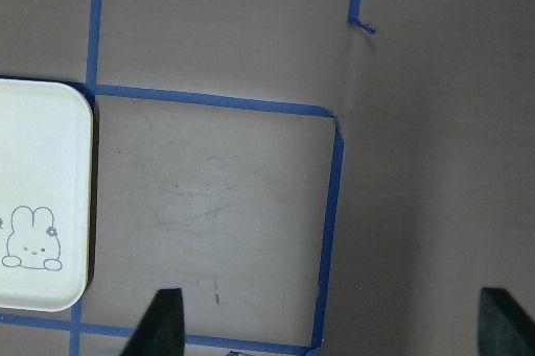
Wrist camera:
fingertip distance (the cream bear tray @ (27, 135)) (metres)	0.41
